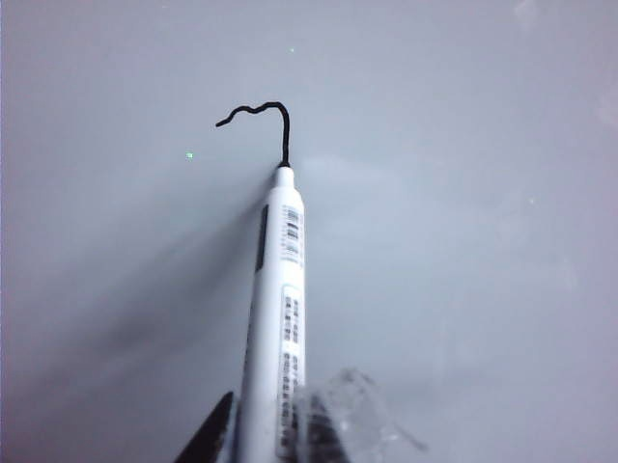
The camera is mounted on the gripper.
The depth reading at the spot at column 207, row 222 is 0.18 metres.
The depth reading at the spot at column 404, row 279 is 0.17 metres.
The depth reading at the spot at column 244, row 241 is 0.18 metres.
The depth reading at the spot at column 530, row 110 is 0.14 metres.
